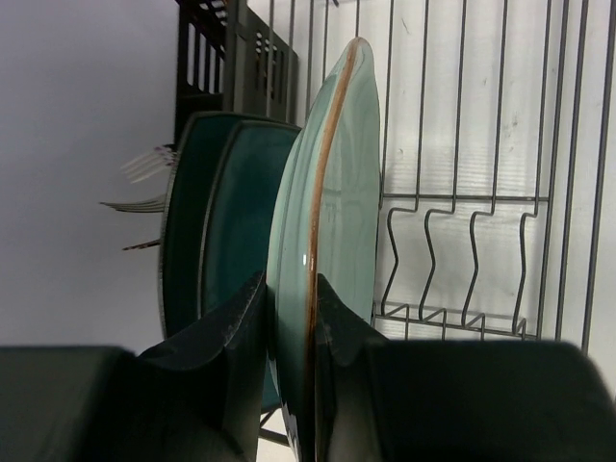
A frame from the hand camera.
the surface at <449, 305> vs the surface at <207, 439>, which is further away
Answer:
the surface at <449, 305>
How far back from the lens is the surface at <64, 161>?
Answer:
about 284 millimetres
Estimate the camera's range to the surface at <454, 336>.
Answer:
about 332 millimetres
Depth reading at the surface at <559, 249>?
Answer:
about 303 millimetres
